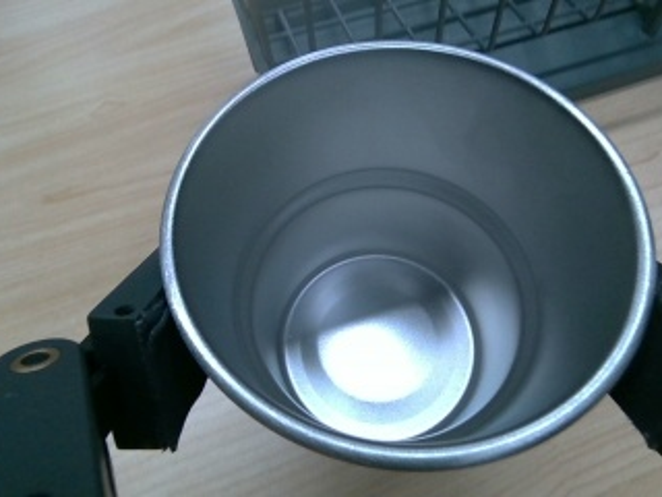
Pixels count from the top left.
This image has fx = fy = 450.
Q: dist the spot at x=592, y=23 to the metal cup located at x=392, y=257, in centimeters?
A: I'd say 20.6 centimeters.
Q: Tell me how far into the scene the spot at x=199, y=346 sits, measured from the camera. Answer in centimeters.
A: Maybe 6.2 centimeters.
Q: The spot at x=19, y=25 is how far from the spot at x=160, y=346, in centimeters?
A: It comes to 36.4 centimeters.
Q: Give the 3D distance separating the spot at x=367, y=313 and the spot at x=199, y=346. Answer in centimeters.
A: Around 7.6 centimeters, point to point.
